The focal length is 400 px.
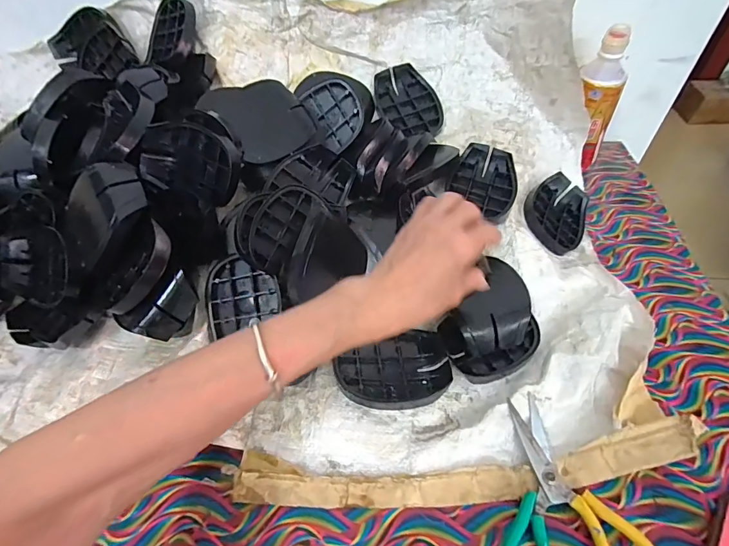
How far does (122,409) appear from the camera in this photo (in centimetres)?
22.0

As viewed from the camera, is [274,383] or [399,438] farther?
[399,438]

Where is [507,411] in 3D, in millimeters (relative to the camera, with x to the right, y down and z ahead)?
(136, 133, 380)

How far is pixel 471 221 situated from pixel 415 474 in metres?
0.227

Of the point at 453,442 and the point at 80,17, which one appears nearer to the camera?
the point at 453,442

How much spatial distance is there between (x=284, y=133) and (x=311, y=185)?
68mm

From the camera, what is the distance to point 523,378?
40.8 centimetres

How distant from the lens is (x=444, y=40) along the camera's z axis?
599mm

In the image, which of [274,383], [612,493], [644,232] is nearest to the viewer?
[274,383]

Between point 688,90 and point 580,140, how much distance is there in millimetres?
2321

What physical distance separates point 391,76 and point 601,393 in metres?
0.507

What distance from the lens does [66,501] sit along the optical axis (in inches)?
7.80

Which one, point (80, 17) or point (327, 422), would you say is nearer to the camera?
point (327, 422)

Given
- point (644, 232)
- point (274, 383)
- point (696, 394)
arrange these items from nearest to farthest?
point (274, 383)
point (696, 394)
point (644, 232)

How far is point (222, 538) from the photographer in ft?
1.103

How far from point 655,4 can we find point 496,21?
0.766ft

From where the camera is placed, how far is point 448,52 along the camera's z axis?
603 mm

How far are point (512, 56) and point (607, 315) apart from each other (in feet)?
1.313

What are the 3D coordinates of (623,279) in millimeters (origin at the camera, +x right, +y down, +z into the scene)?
(328, 9, 504)

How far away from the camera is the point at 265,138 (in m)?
0.469

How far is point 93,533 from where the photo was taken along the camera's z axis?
0.218 metres

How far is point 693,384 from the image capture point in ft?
1.347

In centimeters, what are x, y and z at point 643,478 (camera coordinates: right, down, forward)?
(24.8, 18.3, 35.4)
